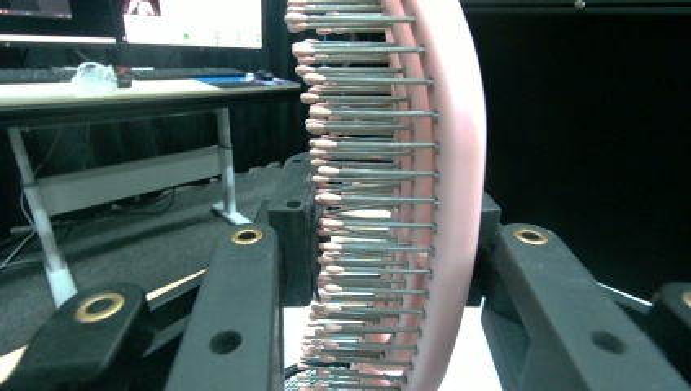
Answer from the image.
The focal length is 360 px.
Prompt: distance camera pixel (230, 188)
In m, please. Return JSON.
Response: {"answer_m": 1.80}

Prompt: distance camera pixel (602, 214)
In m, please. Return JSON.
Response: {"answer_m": 0.98}

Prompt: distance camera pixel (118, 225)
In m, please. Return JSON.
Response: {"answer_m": 1.76}

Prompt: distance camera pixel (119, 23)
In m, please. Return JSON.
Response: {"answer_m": 1.30}

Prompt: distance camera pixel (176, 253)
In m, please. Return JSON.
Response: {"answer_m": 1.60}

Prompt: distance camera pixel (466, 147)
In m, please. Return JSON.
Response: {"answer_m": 0.07}

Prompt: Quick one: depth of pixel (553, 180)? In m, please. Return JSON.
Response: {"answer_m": 1.04}

